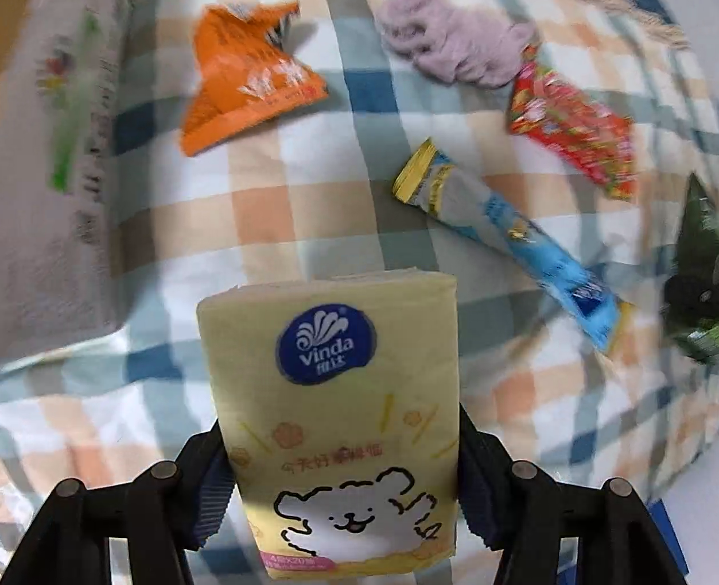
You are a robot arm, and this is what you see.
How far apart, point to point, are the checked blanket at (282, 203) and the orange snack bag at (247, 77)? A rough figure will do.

Just about 81 millimetres.

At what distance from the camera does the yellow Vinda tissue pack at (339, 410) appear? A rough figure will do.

The yellow Vinda tissue pack at (339, 410) sits about 83 millimetres away.

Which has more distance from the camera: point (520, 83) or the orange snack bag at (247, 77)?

Point (520, 83) is the more distant one.

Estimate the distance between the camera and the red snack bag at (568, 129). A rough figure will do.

About 203 millimetres from the camera.

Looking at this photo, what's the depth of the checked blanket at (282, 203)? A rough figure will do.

The camera is 179 millimetres from the checked blanket at (282, 203).

